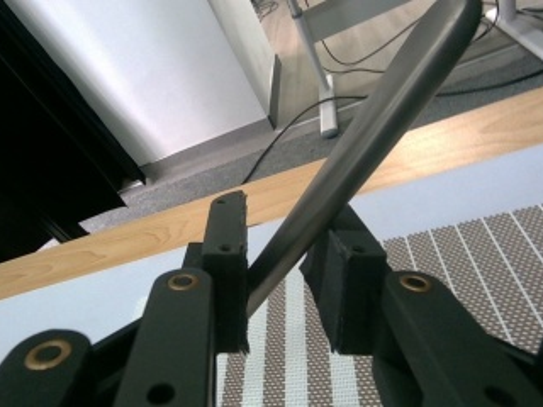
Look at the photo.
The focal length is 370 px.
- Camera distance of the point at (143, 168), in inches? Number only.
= 77.6
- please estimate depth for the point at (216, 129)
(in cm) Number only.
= 179.3
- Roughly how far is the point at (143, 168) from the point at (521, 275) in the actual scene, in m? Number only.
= 1.988
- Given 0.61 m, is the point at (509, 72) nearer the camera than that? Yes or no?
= no
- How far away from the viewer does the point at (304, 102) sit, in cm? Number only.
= 183.2
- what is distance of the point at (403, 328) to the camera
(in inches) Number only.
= 2.6
